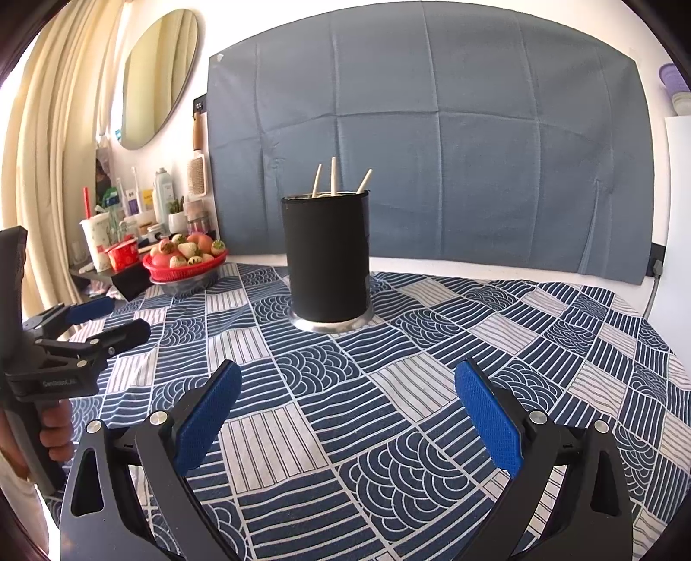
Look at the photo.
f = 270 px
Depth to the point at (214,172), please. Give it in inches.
Approximately 24.3 in.
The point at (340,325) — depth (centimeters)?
Approximately 32.6 cm.
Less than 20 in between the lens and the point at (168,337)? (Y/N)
Y.
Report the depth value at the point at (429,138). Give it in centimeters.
Approximately 43.4 cm.
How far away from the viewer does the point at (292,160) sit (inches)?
Approximately 21.2 in.
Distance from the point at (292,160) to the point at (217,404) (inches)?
Approximately 22.2 in.
